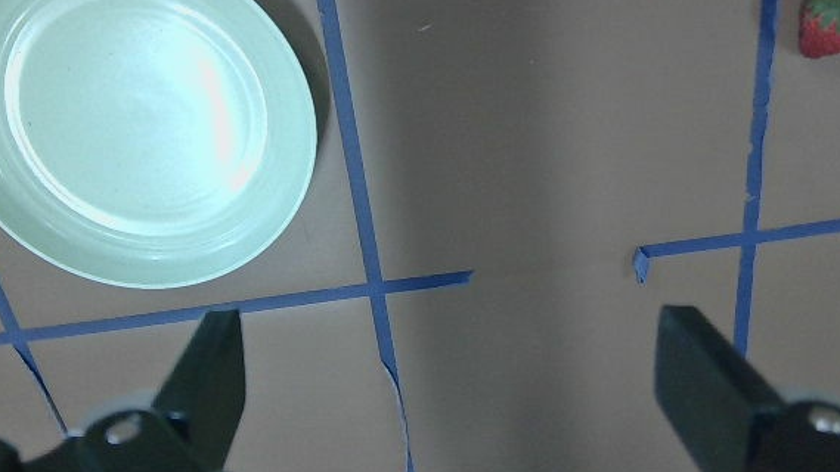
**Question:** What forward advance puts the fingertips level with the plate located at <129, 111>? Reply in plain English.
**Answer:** Along the gripper's pointing direction, the plate located at <129, 111> lies ahead of the fingertips by 228 mm.

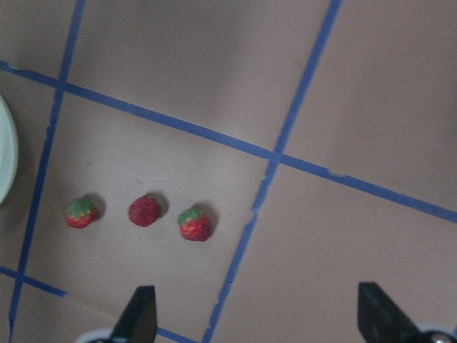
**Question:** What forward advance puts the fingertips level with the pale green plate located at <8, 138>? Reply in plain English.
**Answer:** Along the gripper's pointing direction, the pale green plate located at <8, 138> lies ahead of the fingertips by 200 mm.

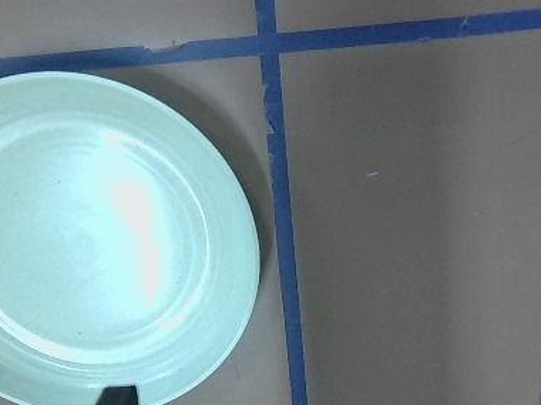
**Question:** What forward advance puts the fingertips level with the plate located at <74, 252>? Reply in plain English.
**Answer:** Along the gripper's pointing direction, the plate located at <74, 252> lies ahead of the fingertips by 213 mm.

